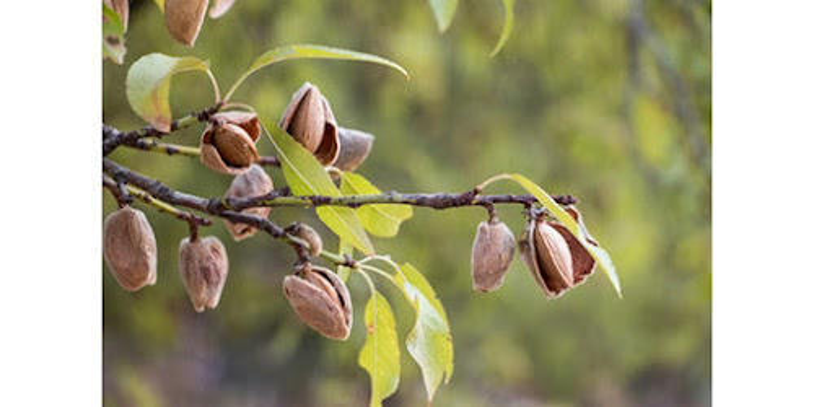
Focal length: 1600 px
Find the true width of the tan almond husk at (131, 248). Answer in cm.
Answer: 2.4 cm.
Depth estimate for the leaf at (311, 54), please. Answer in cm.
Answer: 70.8 cm.
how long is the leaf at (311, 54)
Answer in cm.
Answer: 7.7 cm.
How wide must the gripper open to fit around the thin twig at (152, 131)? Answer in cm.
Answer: 0.5 cm.
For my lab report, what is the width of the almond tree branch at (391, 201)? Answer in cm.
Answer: 0.6 cm.
